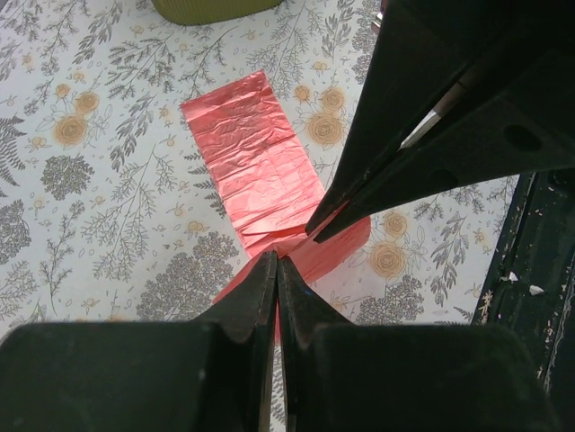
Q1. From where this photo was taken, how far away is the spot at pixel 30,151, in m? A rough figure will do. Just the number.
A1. 0.43

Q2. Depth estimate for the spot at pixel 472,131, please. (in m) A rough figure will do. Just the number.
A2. 0.08

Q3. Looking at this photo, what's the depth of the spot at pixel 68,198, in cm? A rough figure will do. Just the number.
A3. 41

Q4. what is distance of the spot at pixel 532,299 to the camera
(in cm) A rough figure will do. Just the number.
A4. 39

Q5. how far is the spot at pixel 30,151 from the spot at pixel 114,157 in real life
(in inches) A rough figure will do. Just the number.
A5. 4

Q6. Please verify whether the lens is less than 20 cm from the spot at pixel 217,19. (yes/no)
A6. No.

